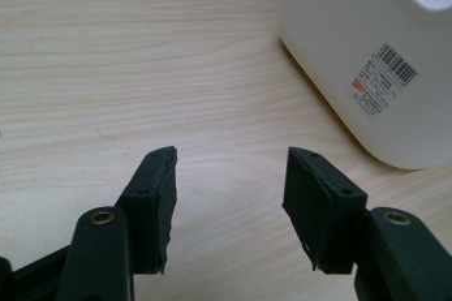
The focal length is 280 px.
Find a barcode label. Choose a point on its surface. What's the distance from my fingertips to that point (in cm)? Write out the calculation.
Where the fingertips would meet: pixel (234, 172), depth ≈ 11.2 cm
Barcode label: pixel (387, 56), depth ≈ 14.9 cm
Ahead = object depth − fingertip depth = 14.9 − 11.2 = 3.7 cm
Right of the fingertips ≈ 8.6 cm
Down from the fingertips ≈ -5.9 cm
Total distance = √(ahead² + right² + down²) = √(3.7² + 8.6² + (-5.9)²) = 11.1 cm
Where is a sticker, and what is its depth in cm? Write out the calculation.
Location: (387, 74)
Edge pixels: (359, 102), (403, 58)
Apparent size = √((403 − 359)² + (102 − 58)²) = 62 px
True size ≈ 3.3 cm
Distance from the camera = focal length × true size / apparent size = 280 × 3.3 / 62 = 14.9 cm
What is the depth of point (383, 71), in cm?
15.3
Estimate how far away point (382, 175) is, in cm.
18.3
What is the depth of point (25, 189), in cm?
13.8
